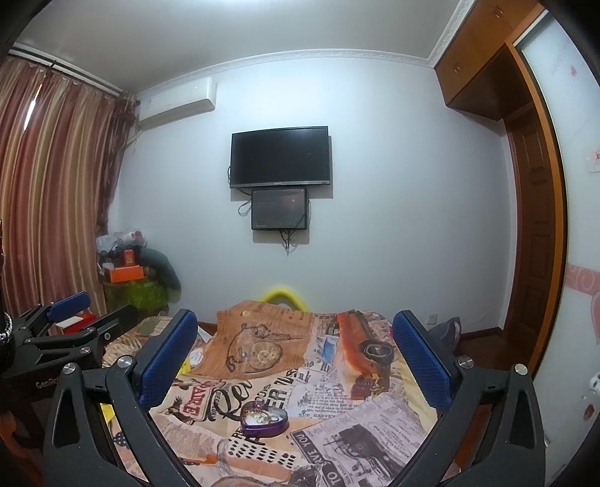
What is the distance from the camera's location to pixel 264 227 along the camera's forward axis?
1.63 meters

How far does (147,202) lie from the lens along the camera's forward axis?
1830mm

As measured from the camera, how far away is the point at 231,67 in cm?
161.6

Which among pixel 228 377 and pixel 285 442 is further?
pixel 228 377

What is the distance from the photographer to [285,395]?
0.49 m

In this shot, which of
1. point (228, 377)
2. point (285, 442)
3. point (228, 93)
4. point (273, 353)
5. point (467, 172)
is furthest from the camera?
point (228, 93)

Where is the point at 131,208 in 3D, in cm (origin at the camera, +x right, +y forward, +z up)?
(-157.6, 186.0, 38.6)

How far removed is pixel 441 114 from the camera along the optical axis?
1411 mm

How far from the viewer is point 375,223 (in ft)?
5.20

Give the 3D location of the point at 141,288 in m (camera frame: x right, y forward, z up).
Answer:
(-1.166, 1.498, -0.316)

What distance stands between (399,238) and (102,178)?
264.6cm

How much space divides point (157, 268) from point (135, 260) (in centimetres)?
20.7

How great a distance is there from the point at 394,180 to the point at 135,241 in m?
2.08

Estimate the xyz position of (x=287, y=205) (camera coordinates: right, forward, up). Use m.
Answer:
(-0.036, 1.594, 0.291)

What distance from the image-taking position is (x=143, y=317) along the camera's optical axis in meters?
1.22

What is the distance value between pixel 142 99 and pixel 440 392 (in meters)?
2.93

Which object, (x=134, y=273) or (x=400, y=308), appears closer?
(x=134, y=273)

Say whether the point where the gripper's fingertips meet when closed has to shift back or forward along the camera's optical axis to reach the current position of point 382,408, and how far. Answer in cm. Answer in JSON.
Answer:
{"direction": "forward", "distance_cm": 27.8}

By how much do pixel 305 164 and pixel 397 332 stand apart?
157.4 cm

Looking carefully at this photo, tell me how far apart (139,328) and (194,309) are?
2.448ft

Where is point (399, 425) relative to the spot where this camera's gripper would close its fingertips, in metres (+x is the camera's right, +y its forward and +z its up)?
(0.221, 0.205, -0.331)

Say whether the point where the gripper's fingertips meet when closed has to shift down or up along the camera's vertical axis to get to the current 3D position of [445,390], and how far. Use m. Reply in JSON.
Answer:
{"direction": "down", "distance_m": 0.019}

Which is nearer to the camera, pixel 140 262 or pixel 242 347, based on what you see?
pixel 242 347

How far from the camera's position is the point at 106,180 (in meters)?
1.64

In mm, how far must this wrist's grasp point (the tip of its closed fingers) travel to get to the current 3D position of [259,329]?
806

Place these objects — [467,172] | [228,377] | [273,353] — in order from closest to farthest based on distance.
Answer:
1. [228,377]
2. [273,353]
3. [467,172]

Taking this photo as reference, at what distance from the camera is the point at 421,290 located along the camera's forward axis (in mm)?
1576
